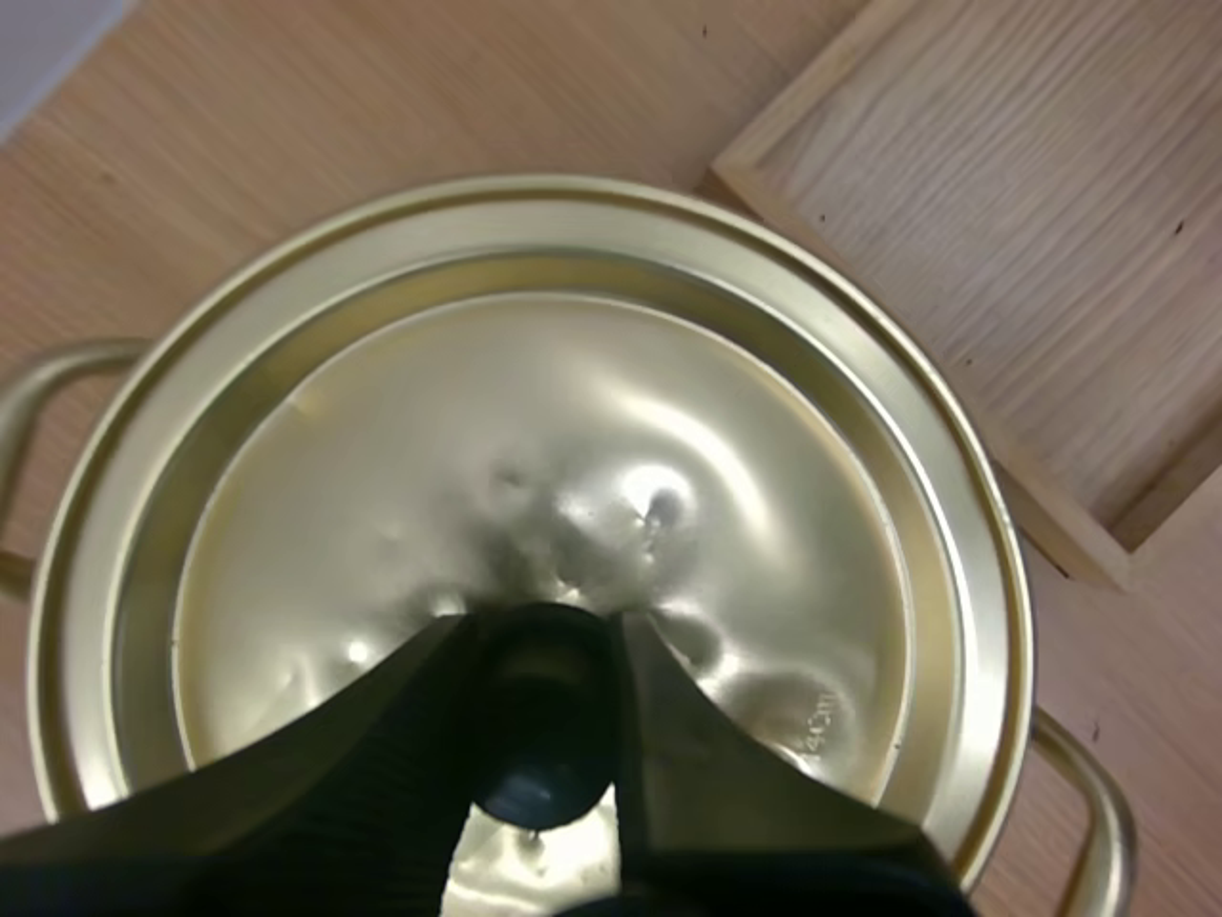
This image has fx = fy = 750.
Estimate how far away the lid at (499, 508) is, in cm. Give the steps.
Actual span ≈ 17.1 cm
Edges: (78, 476), (1016, 548)
Apparent span = √((1016 − 78)² + (548 − 476)²) = 941 px
Distance = focal length × actual span / apparent span = 750 × 17.1 / 941 = 13.6 cm
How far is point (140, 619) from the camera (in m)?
0.13
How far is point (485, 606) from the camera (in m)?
0.14
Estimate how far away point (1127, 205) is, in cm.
20.9
